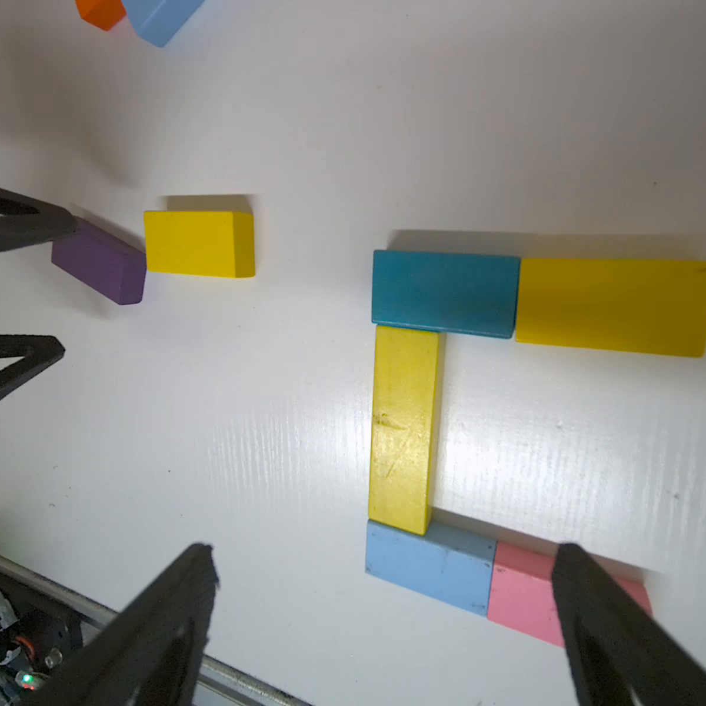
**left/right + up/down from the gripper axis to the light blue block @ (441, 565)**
It's 2.8 centimetres right and 7.4 centimetres down in the gripper's frame.

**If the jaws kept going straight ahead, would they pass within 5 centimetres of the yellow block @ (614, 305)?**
No

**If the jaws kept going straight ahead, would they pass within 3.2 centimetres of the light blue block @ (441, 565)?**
No

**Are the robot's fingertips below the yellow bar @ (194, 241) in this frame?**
Yes.

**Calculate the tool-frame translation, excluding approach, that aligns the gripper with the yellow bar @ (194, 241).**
The in-plane displacement from the gripper axis to the yellow bar @ (194, 241) amounts to 9.3 centimetres left and 4.5 centimetres up.

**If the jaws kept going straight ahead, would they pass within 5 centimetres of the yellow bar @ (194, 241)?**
No

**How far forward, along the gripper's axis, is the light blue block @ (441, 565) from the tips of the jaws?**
Around 5.8 centimetres forward.

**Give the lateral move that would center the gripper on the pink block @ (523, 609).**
It's 6.2 centimetres right.

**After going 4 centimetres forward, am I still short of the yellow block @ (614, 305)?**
Yes

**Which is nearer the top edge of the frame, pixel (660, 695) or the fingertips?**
The fingertips are nearer the top of the frame than pixel (660, 695).

